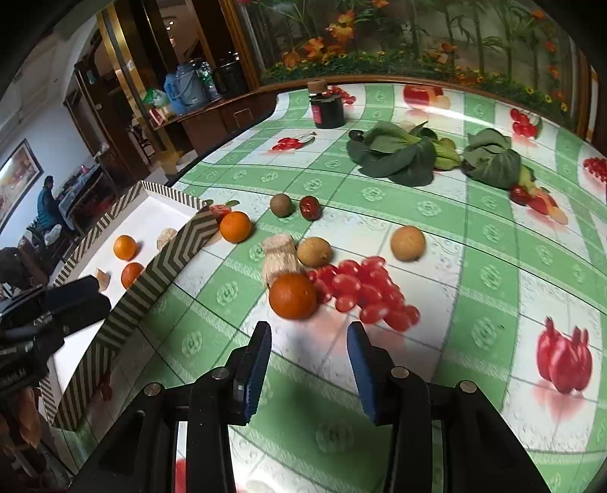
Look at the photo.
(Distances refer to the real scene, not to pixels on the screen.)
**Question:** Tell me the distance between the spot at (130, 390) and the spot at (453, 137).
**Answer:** 531 mm

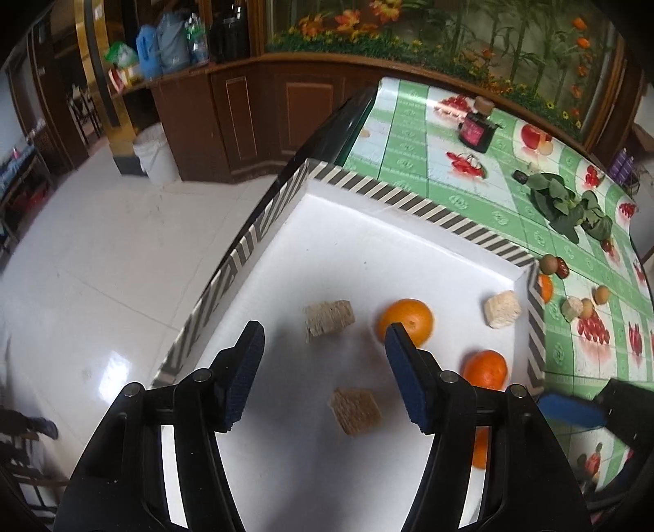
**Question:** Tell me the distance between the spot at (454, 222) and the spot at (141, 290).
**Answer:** 1266 mm

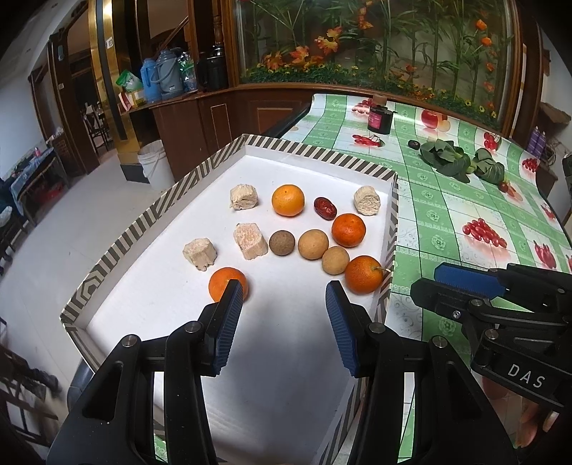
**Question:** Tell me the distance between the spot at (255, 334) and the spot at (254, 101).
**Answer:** 1372 mm

